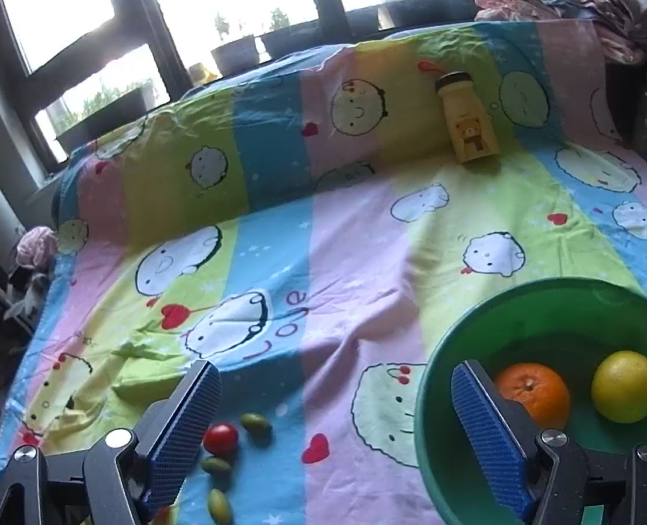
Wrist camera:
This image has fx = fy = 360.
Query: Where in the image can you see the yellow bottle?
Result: (469, 122)
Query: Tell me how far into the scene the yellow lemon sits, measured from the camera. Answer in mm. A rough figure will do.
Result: The camera is 169 mm from the yellow lemon.
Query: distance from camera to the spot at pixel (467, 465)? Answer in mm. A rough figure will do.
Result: Looks like 206 mm.
